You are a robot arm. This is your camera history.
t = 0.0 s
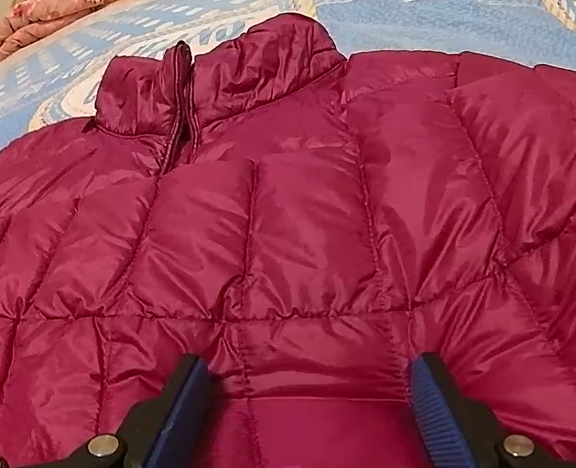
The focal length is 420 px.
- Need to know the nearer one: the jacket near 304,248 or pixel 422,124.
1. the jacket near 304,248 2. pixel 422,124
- 1
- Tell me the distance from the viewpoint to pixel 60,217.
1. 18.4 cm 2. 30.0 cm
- 1
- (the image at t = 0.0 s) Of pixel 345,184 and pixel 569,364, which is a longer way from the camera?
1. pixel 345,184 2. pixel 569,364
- 1
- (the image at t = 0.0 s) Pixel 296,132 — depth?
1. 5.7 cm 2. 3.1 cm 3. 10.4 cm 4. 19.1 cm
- 4
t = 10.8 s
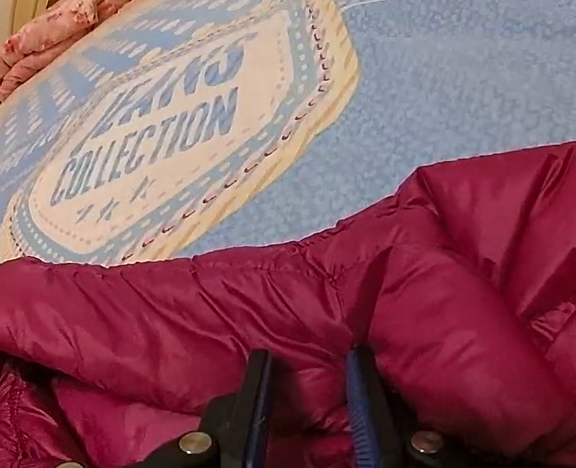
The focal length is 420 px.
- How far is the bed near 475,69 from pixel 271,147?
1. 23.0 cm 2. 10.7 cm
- 2
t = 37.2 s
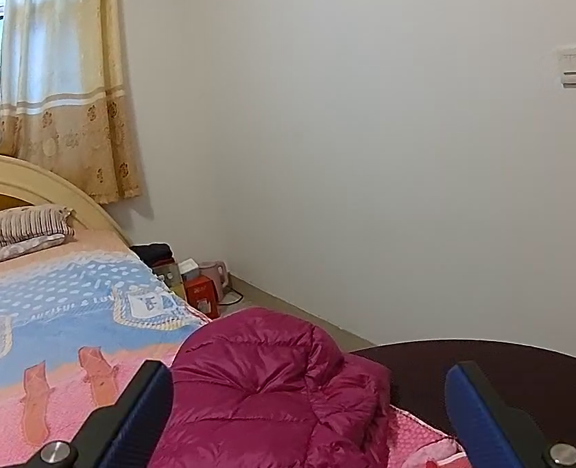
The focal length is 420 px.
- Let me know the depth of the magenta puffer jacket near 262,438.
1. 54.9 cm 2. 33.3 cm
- 2
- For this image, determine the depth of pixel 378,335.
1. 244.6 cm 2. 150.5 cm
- 2
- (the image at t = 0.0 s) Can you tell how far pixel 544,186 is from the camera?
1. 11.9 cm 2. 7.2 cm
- 1
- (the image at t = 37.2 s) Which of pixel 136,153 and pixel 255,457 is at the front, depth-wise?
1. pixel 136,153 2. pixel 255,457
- 2
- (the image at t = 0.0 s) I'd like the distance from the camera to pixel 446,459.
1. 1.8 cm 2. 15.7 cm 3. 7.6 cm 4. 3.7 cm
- 3
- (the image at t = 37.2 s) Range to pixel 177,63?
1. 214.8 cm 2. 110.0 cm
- 1
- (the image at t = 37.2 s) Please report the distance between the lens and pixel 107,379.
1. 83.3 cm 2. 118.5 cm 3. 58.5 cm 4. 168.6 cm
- 3
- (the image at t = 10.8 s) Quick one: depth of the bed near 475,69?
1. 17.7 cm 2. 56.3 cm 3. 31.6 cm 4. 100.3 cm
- 1
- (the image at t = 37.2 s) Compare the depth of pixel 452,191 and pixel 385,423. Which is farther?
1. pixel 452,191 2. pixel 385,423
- 1
